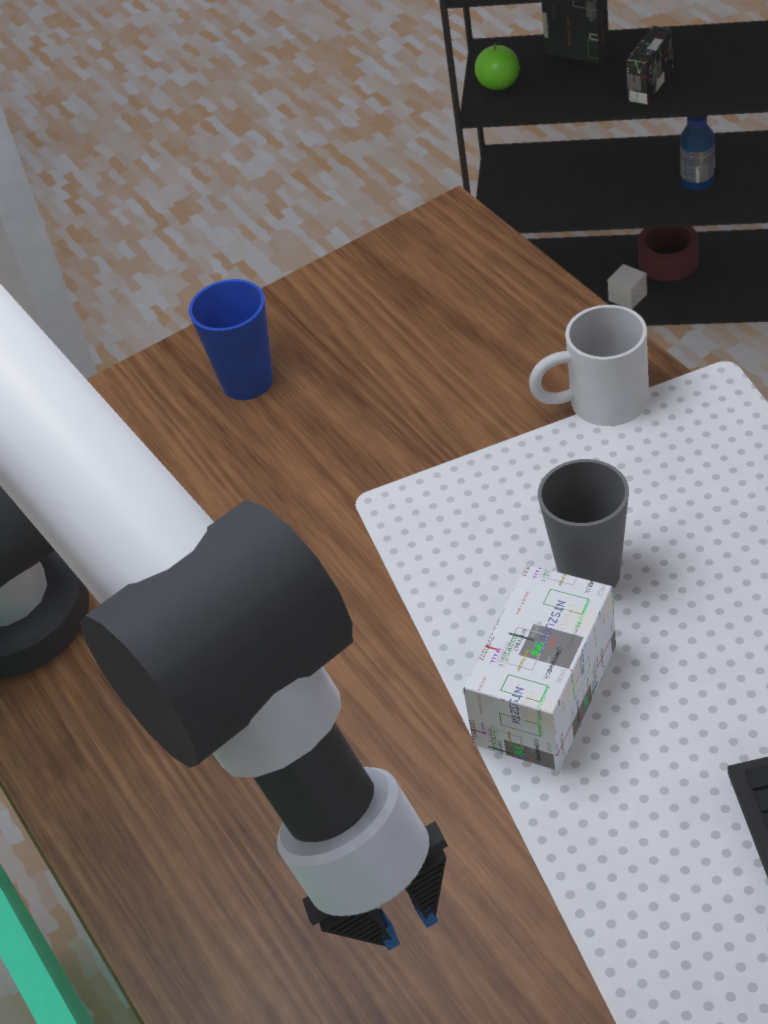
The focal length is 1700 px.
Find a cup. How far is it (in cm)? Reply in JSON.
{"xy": [586, 503], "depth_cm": 132.7}
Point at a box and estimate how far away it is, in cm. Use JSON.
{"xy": [541, 666], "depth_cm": 120.6}
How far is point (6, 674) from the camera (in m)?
1.355
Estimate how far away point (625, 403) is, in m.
1.439
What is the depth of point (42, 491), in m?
0.908
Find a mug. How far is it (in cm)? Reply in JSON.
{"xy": [601, 379], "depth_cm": 141.7}
